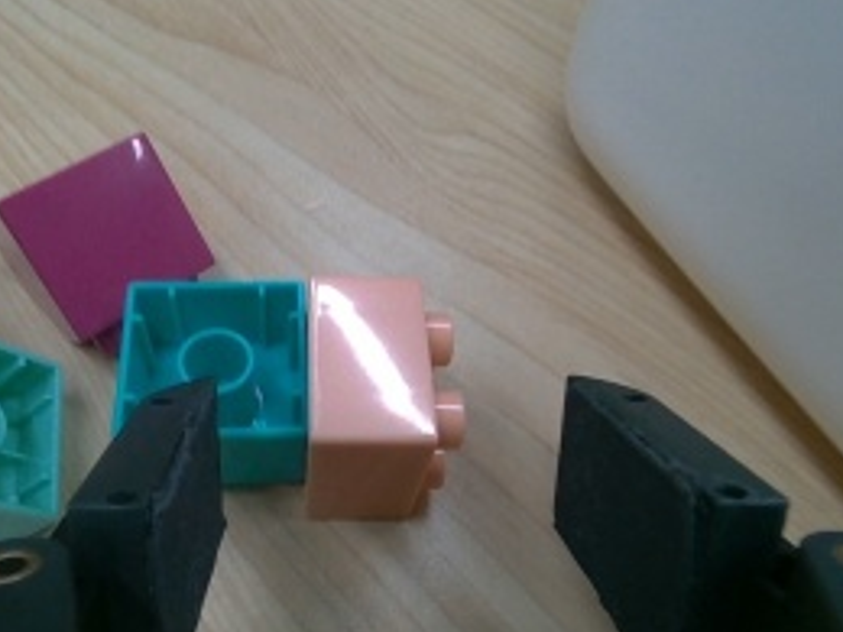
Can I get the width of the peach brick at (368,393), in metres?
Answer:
0.024 metres
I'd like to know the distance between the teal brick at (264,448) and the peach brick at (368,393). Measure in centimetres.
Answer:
2.0 centimetres
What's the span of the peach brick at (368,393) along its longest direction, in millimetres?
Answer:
42 millimetres
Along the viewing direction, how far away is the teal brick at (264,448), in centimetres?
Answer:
11.4 centimetres
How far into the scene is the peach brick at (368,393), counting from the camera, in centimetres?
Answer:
10.7 centimetres
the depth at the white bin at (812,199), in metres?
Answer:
0.117 metres
